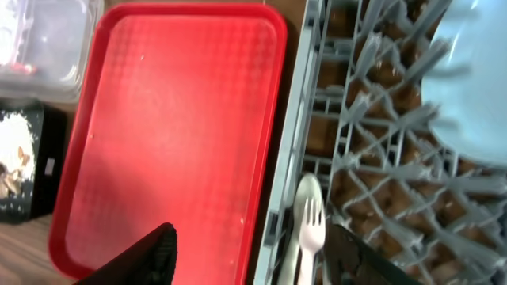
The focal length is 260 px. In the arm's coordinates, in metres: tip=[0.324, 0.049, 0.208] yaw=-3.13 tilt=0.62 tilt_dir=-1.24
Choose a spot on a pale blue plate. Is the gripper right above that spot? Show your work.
Pale blue plate: pixel (465, 81)
Spot straight below the gripper: (284, 205)
Offset right in the image ≈ 0.165 m
Offset up in the image ≈ 0.112 m
Image right, in the arm's axes = (cos(yaw), sin(yaw)) = (cos(-3.13), sin(-3.13)) = (-1.000, -0.012)
Image up, in the arm's axes = (-sin(yaw), cos(yaw)) = (0.012, -1.000)
Move = offset right × image right + offset up × image up = 0.165 × (-1.000, -0.012) + 0.112 × (0.012, -1.000) = (-0.164, -0.114) m
Target = tip + move = (0.324, 0.049) + (-0.164, -0.114) = (0.160, -0.065) m
Length of the move = √((-0.164)² + (-0.114)²) = 0.200 m
Lined up (within 0.02 m)? 0.200 ≥ 0.02, so no
